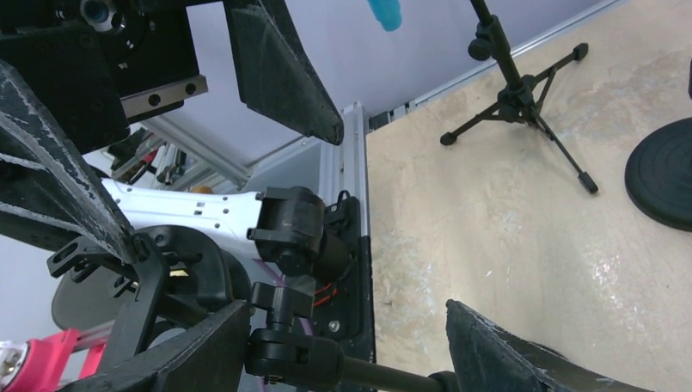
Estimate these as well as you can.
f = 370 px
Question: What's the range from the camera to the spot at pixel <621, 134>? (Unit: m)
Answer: 0.339 m

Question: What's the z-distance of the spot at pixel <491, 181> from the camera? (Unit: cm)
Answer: 40.0 cm

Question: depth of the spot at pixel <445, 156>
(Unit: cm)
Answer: 44.9 cm

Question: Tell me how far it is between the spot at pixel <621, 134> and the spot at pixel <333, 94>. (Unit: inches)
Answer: 14.9 in

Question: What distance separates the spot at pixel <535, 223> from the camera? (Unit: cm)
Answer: 35.7 cm

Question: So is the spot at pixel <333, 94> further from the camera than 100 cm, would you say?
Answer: no

